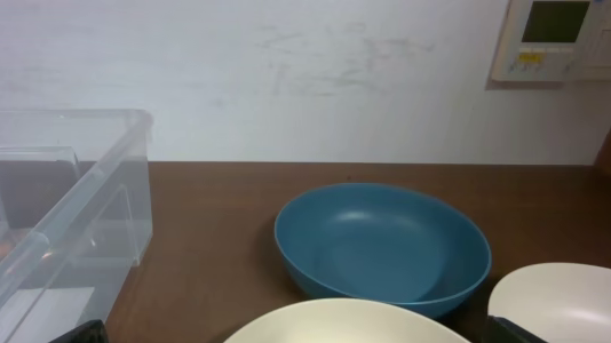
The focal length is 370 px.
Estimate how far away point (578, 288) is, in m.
0.317
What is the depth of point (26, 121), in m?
0.366
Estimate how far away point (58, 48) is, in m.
0.535
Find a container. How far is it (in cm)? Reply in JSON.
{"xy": [40, 229], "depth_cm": 20.4}
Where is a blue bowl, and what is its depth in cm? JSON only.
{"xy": [378, 244], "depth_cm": 41.7}
